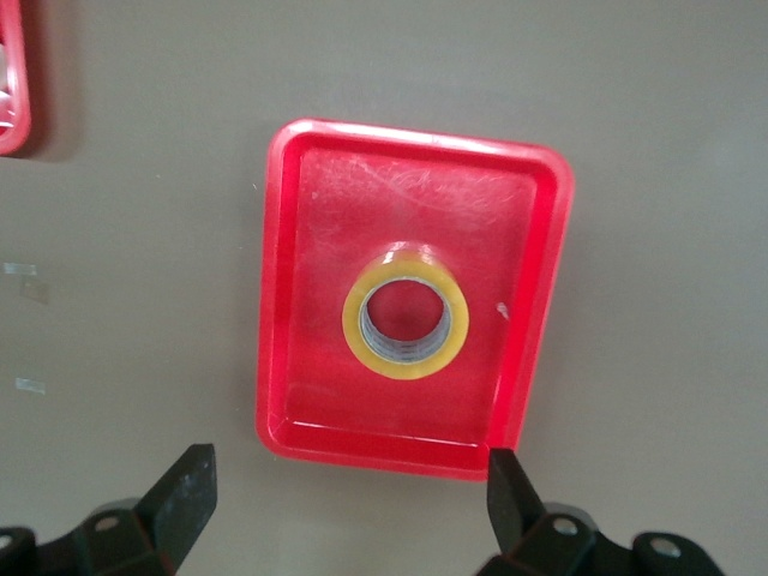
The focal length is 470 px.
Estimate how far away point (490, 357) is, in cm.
46.9
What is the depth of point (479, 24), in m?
0.392
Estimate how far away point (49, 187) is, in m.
0.446
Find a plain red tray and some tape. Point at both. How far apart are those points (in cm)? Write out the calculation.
Plain red tray: pixel (355, 191), depth ≈ 43.2 cm
Tape: pixel (393, 359), depth ≈ 42.8 cm
Difference in the image plane ≈ 15.9 cm
Depth difference = 43.2 - 42.8 = 0.4 cm
Total distance = √(difference in the image plane² + depth difference²) = √(15.9² + 0.4²) = 15.9 cm
